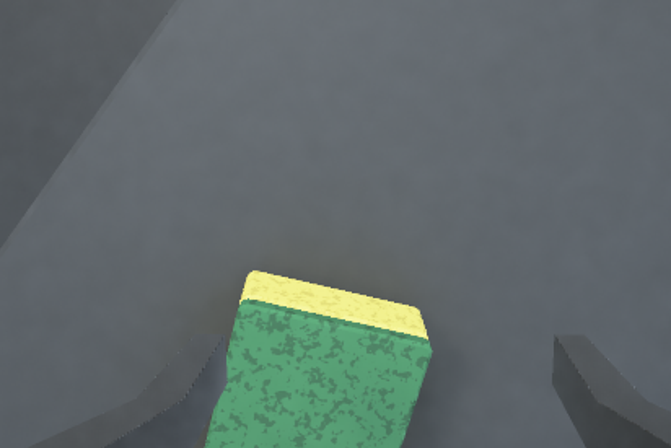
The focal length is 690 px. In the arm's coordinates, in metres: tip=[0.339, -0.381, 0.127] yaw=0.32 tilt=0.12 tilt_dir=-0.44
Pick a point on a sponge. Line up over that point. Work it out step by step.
Sponge: at (310, 408)
Going straight down, the gripper lands at: (364, 229)
Offset right in the image ~ -0.018 m
Offset up in the image ~ -0.046 m
Image right, in the arm's axes = (cos(yaw), sin(yaw)) = (cos(0.32), sin(0.32)) = (0.949, 0.315)
Image up, in the arm's axes = (-sin(yaw), cos(yaw)) = (-0.315, 0.949)
Move = offset right * image right + offset up * image up = -0.018 * (0.949, 0.315) + (-0.046) * (-0.315, 0.949) = (-0.003, -0.049) m
Goal = tip + move = (0.339, -0.381) + (-0.003, -0.049) = (0.336, -0.430) m
Length of the move = sqrt((-0.003)**2 + (-0.049)**2) = 0.049 m
Already lined up (within 0.02 m)? 0.049 >= 0.02, so no
